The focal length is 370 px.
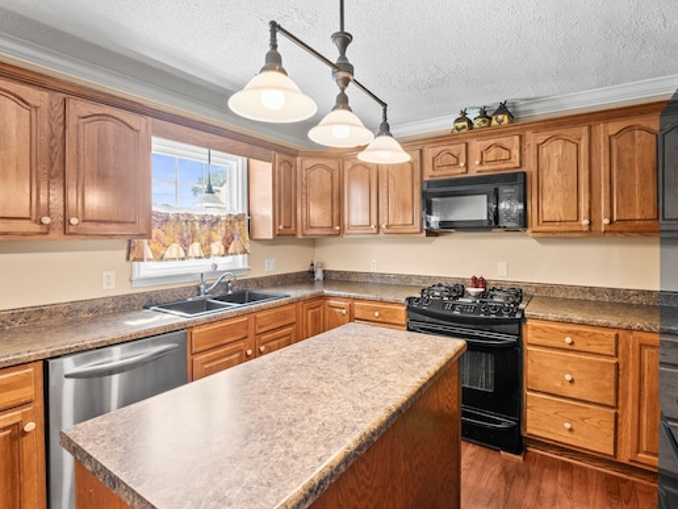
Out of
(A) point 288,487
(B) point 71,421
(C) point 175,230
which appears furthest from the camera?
(C) point 175,230

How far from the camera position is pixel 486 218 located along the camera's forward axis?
8.84 feet

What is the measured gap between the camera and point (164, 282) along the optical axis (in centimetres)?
280

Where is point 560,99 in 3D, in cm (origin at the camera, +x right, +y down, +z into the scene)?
(172, -120, 268)

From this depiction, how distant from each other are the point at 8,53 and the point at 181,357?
6.16ft

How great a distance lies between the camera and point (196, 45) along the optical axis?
2160 mm

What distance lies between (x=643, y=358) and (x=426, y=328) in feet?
4.24

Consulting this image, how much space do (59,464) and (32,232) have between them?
110 cm

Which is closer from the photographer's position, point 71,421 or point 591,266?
point 71,421

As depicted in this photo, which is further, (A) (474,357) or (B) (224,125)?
(B) (224,125)

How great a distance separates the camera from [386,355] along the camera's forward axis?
4.38 feet

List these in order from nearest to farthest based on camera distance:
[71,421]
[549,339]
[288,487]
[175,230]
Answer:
[288,487] → [71,421] → [549,339] → [175,230]

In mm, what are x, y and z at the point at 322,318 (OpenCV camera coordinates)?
(-130, 567, 3273)

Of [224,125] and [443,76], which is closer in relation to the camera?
[443,76]

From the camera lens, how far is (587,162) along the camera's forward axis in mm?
2329

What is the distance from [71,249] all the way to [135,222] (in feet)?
1.34

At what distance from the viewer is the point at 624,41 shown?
1898 mm

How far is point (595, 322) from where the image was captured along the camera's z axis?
2065mm

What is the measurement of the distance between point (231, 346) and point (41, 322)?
1031mm

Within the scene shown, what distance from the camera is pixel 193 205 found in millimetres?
3019

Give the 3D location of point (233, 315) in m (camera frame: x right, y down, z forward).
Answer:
(-0.69, 0.40, 2.52)

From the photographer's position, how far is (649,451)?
1.94 m

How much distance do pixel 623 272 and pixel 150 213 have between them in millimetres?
3263
